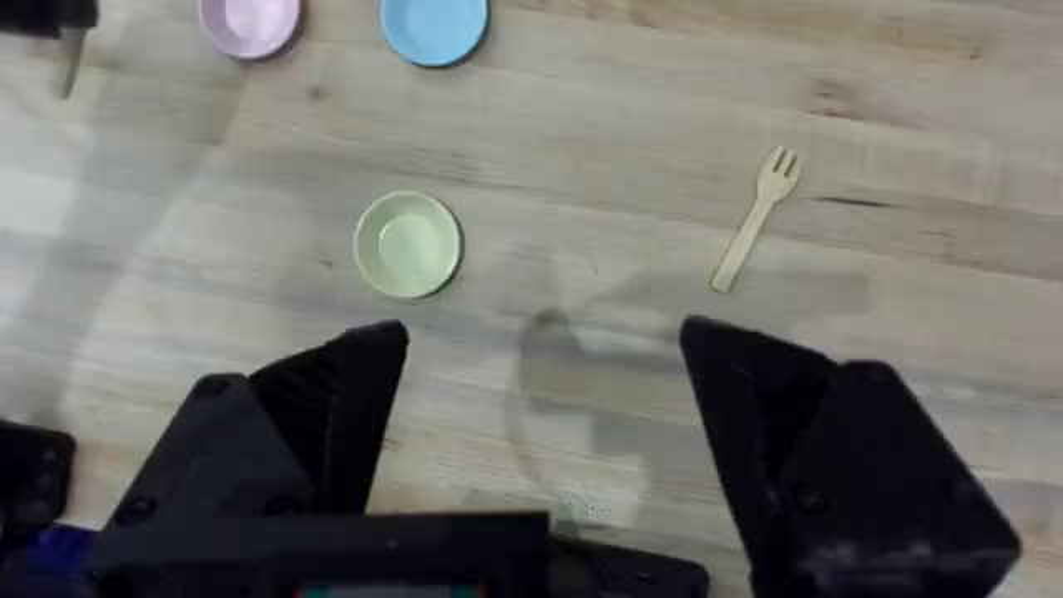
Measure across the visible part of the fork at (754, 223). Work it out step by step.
Real span ~ 11.4 cm
Endpoints: (720, 291), (792, 149)
Span in the image = sqrt((792 - 720)**2 + (291 - 149)**2) = 159 px
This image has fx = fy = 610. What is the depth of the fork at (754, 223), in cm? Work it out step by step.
Distance = focal length * real span / span in the image = 610 * 11.4 / 159 = 43.7 cm
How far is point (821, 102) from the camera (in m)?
0.435
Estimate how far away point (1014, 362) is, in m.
0.423
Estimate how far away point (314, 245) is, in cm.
46.2
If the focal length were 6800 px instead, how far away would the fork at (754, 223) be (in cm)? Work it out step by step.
Distance = focal length * real span / span in the image = 6800 * 11.4 / 159 = 487.5 cm
